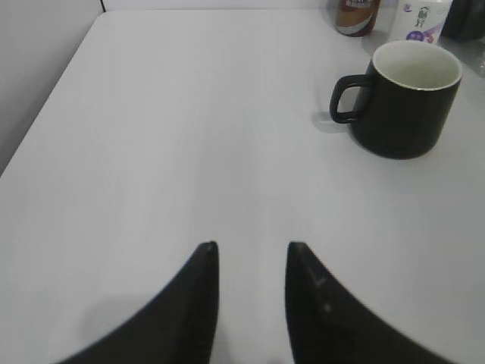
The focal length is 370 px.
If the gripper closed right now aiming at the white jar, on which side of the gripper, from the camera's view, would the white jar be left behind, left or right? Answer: right
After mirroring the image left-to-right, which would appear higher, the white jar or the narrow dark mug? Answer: the white jar
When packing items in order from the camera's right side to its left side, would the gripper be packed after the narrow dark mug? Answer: yes
